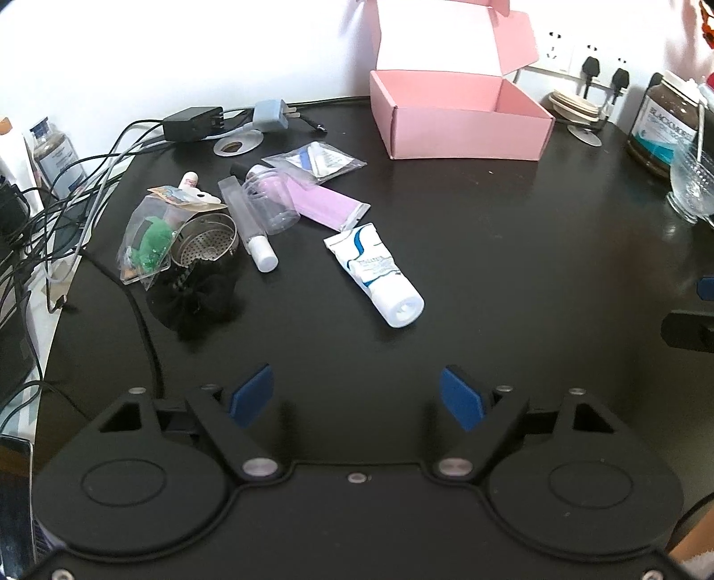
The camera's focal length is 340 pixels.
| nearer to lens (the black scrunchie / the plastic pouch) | the black scrunchie |
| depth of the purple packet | 258 mm |
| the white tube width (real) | 27 mm |
